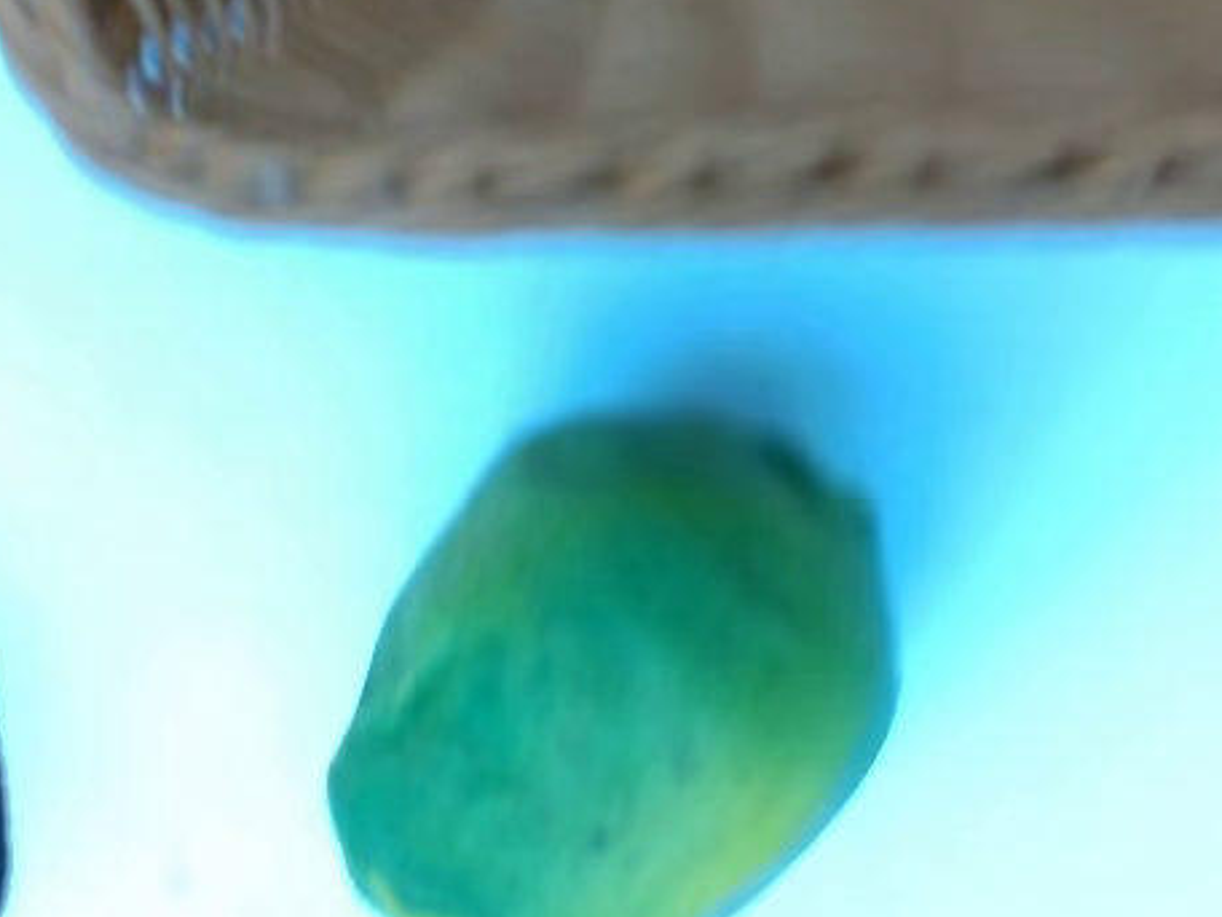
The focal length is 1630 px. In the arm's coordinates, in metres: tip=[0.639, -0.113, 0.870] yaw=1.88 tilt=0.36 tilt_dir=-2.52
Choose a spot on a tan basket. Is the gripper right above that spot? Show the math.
Tan basket: pixel (668, 154)
Where the gripper would land: (674, 468)
Gap right in the image ≈ 0.001 m
Gap up in the image ≈ 0.042 m
Image right, in the arm's axes = (cos(yaw), sin(yaw)) = (cos(1.88), sin(1.88)) = (-0.304, 0.953)
Image up, in the arm's axes = (-sin(yaw), cos(yaw)) = (-0.953, -0.304)
Move = gap right × image right + gap up × image up = 0.001 × (-0.304, 0.953) + 0.042 × (-0.953, -0.304) = (-0.040, -0.012) m
Target = tip + move = (0.639, -0.113) + (-0.040, -0.012) = (0.599, -0.125) m
Length of the move = √((-0.040)² + (-0.012)²) = 0.042 m
Lined up (within 0.02 m)? 0.042 ≥ 0.02, so no
